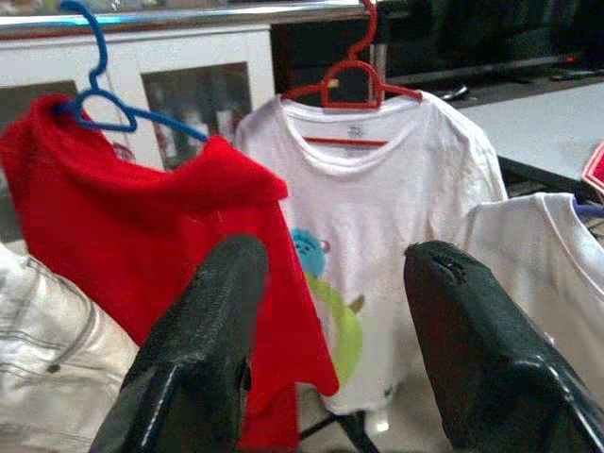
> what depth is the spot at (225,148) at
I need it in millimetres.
334
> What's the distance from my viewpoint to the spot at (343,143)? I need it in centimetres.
53.5
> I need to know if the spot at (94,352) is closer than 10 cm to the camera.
no
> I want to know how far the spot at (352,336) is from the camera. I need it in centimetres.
66.0
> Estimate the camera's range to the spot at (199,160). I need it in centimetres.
33.4
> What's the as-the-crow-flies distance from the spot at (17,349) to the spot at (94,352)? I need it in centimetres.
4.9
